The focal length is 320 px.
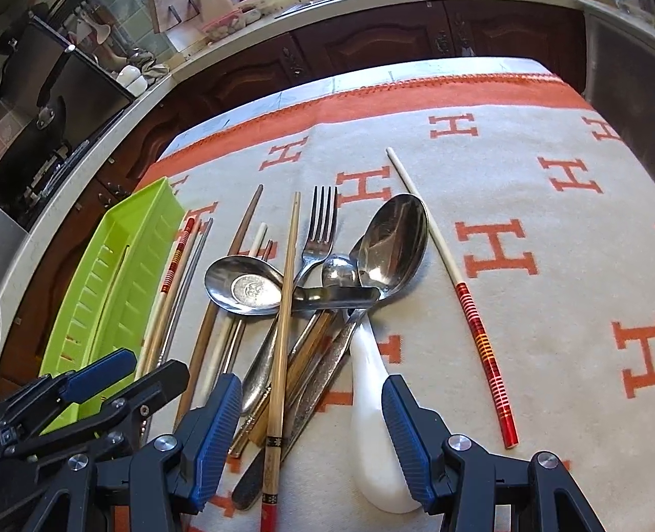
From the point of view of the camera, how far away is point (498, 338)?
0.146m

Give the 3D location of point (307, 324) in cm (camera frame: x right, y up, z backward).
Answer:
(-1.1, -3.4, -18.0)

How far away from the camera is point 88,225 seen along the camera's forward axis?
1.557ft

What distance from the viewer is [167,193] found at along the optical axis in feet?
0.995

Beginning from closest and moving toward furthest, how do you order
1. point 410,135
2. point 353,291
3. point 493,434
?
point 493,434 < point 353,291 < point 410,135

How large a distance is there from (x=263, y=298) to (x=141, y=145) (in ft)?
2.135

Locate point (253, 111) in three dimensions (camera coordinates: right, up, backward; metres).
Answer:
(-0.115, 0.257, -0.462)

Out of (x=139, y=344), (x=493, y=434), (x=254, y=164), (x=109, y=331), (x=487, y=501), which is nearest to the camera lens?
(x=487, y=501)

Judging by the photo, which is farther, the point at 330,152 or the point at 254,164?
the point at 254,164

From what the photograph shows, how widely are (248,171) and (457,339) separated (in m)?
0.274

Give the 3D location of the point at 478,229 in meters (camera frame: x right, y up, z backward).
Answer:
(0.099, 0.026, -0.189)

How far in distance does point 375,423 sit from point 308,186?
0.206m

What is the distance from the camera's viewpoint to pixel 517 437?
0.359 ft

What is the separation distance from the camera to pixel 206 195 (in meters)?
0.332

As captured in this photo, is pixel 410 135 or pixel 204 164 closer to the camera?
pixel 410 135

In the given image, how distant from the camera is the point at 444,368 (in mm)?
147

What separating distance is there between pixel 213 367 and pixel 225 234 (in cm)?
12.9

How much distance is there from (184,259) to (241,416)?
0.166 m

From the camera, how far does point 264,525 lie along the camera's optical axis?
11.5 centimetres

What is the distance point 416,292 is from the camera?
0.179 m

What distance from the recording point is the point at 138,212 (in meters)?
0.337

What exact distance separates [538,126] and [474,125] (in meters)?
0.069

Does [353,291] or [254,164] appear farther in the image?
[254,164]
